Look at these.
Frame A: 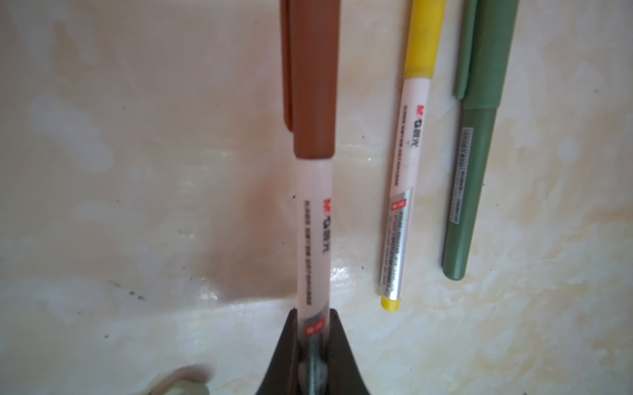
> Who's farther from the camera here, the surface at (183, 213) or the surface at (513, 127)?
surface at (513, 127)
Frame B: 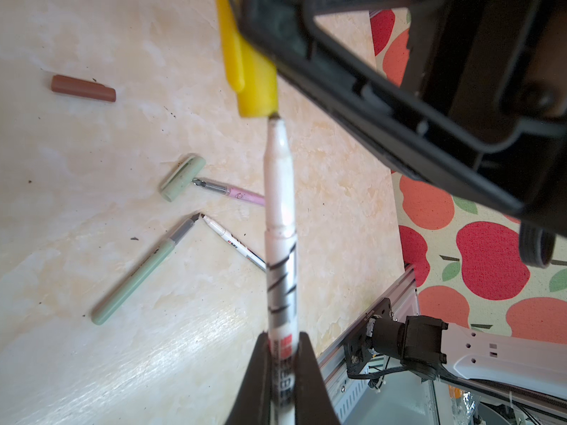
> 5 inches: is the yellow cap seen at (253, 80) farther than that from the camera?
no
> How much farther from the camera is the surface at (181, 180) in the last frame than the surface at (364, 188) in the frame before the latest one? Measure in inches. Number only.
5.5
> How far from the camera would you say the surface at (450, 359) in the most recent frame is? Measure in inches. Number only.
14.5
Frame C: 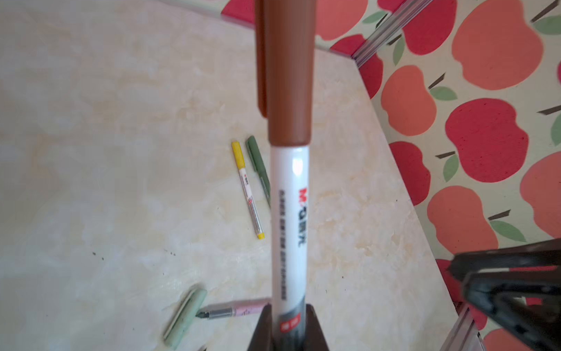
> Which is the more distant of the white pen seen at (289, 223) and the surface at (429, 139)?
surface at (429, 139)
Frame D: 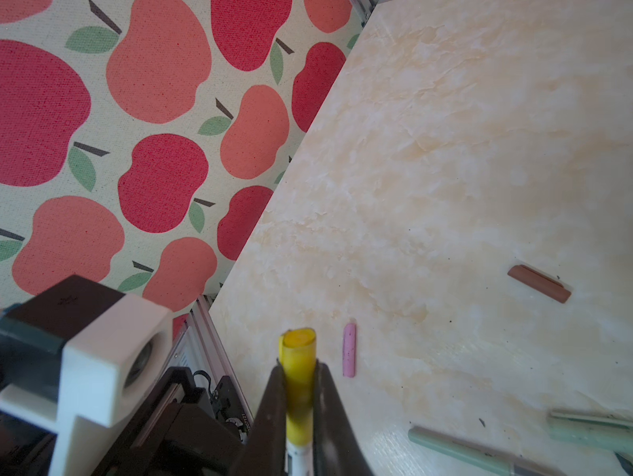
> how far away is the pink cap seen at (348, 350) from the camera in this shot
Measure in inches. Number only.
13.4
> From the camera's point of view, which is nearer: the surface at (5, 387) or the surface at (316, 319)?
surface at (5, 387)
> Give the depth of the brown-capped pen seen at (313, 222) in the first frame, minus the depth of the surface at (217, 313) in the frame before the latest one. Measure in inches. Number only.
-8.1
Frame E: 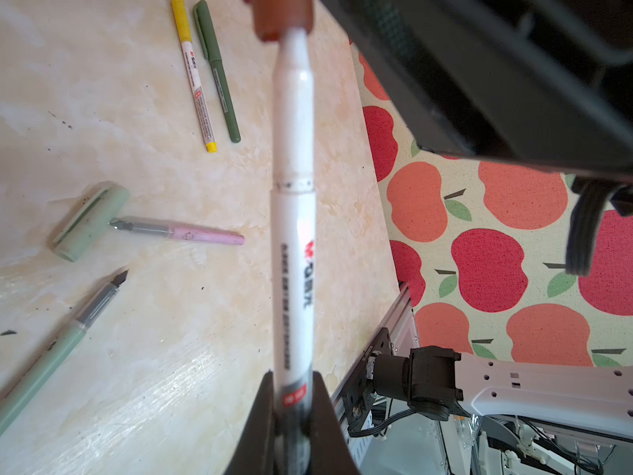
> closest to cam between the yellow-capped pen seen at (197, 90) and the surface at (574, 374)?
yellow-capped pen seen at (197, 90)
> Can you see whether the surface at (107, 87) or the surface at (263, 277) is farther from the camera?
surface at (263, 277)
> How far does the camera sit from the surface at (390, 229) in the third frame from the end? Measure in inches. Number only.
20.4
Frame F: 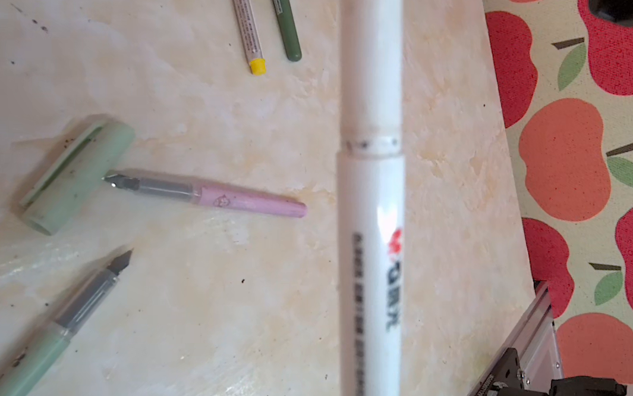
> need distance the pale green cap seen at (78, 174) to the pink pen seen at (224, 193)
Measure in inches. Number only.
2.8
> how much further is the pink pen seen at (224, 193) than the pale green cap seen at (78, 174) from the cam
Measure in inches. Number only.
1.9
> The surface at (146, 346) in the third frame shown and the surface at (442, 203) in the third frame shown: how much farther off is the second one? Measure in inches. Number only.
15.2
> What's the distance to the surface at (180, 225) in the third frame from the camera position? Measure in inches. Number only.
11.1
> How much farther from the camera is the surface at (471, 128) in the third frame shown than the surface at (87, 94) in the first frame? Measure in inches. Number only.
18.9
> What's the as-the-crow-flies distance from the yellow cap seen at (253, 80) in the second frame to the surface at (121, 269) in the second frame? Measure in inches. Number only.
8.6
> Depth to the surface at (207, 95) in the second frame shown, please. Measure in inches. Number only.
11.2
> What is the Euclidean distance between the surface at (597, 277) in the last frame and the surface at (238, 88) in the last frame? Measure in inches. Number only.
25.4
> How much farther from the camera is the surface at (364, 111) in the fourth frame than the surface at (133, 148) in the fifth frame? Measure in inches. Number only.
10.4
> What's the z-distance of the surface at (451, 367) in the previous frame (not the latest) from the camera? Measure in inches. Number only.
15.9
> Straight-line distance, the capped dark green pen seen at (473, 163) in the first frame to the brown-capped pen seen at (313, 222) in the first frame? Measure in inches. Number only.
3.4
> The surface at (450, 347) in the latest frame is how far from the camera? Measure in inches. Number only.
16.1
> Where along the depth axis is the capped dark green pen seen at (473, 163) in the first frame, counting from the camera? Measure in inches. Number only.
3.9
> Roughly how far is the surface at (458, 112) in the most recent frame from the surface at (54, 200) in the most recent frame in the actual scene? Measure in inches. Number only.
17.2
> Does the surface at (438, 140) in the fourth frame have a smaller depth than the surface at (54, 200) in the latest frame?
no
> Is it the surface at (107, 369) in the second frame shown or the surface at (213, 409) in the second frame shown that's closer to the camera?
surface at (107, 369) in the second frame shown
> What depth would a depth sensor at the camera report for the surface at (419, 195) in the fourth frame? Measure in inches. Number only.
13.9
